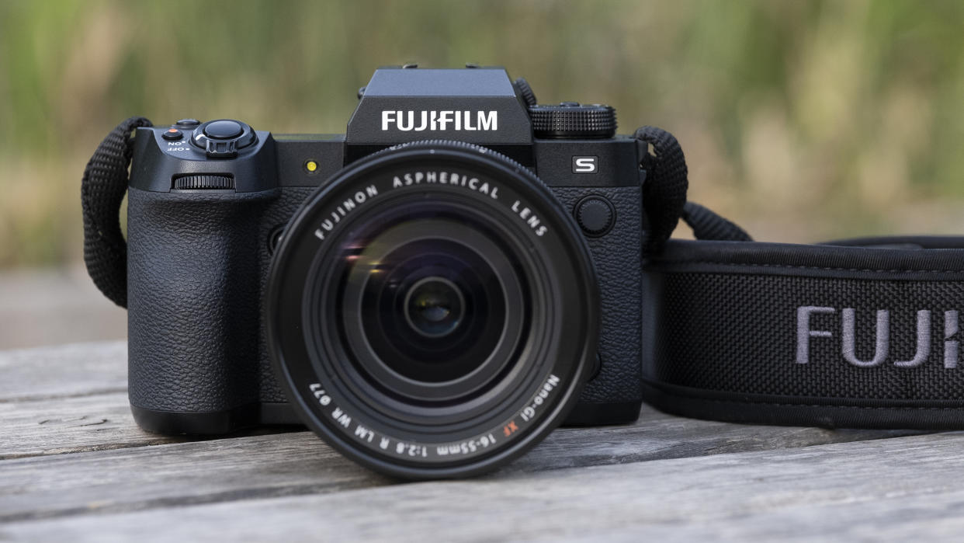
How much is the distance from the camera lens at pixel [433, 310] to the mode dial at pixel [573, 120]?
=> Roughly 0.068 meters.
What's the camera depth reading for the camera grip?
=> Roughly 0.416 meters.
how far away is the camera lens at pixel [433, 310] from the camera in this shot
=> Roughly 0.400 meters.
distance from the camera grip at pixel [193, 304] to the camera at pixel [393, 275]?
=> Roughly 0.058 meters.
